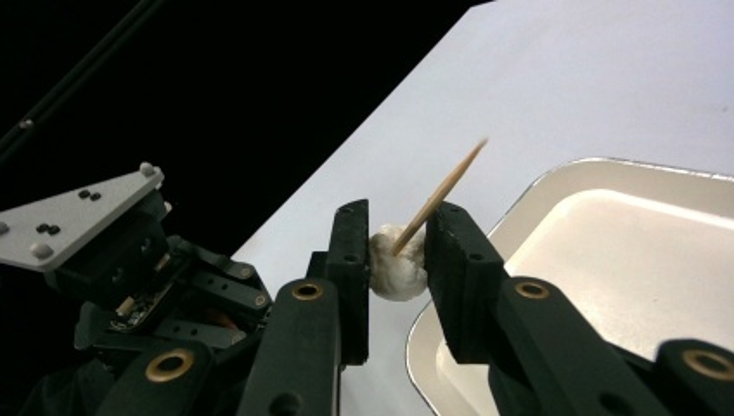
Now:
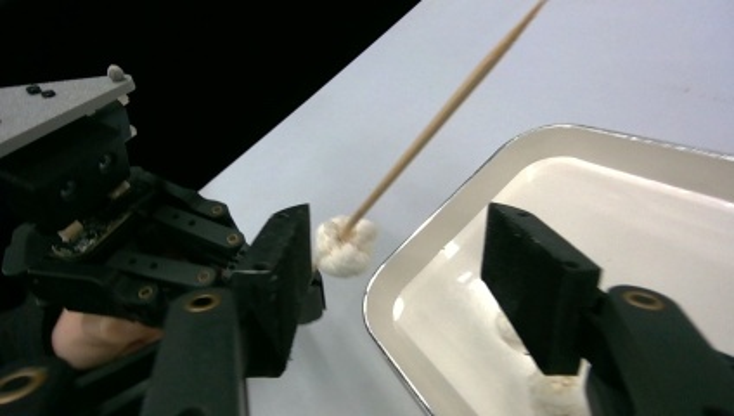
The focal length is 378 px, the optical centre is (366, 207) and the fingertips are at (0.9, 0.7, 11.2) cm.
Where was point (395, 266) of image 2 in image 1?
[434, 313]
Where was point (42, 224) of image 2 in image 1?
[101, 304]
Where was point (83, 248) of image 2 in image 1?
[135, 321]
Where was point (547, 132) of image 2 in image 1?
[577, 167]
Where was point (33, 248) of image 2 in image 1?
[96, 323]
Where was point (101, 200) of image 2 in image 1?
[147, 274]
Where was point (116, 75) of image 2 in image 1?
[147, 170]
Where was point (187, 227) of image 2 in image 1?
[221, 292]
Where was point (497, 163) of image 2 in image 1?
[528, 202]
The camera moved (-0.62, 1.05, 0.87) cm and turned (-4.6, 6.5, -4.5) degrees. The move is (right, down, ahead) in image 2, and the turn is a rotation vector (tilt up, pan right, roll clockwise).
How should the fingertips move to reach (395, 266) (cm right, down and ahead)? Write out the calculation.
Match in image 1: (434, 313)
Lens distortion: small
Without the rotation = (434, 313) rotated by (4.6, -6.5, 4.5) degrees = (383, 283)
Parallax in y = 283 - 266 = 17 px
Pixels from centre = 283 - 207 = 76 px
Depth = (focal length * move down - pixels from centre * move ahead) / parallax = (378 * 1.05 - 76 * 0.87) / 17 = (396.9 - 66.12) / 17 = 330.78 / 17 = 19.5 cm
Right of the camera = (x - centre x) * depth / focal length = (395 - 366) * 19.5 / 378 = 1.5 cm
Down from the camera = (y - centre y) * depth / focal length = (266 - 207) * 19.5 / 378 = 3.0 cm
Offset = (right, down, depth) - fingertips = (1.5, 3.0, 19.5) - (0.9, 0.7, 11.2) = (0.6, 2.3, 8.3) cm
Between the fingers? no
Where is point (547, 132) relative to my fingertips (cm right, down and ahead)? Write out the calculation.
Match in image 1: (577, 167)
Lens distortion: small
Without the rotation = (577, 167) rotated by (4.6, -6.5, 4.5) degrees = (529, 153)
Parallax in y = 153 - 132 = 21 px
Pixels from centre = 153 - 207 = -54 px
Depth = (focal length * move down - pixels from centre * move ahead) / parallax = (378 * 1.05 - (-54) * 0.87) / 21 = (396.9 - (-46.98)) / 21 = 443.88 / 21 = 21.1 cm
Right of the camera = (x - centre x) * depth / focal length = (547 - 366) * 21.1 / 378 = 10.1 cm
Down from the camera = (y - centre y) * depth / focal length = (132 - 207) * 21.1 / 378 = -4.2 cm
Offset = (right, down, depth) - fingertips = (10.1, -4.2, 21.1) - (0.9, 0.7, 11.2) = (9.2, -4.9, 9.9) cm
Between the fingers? no
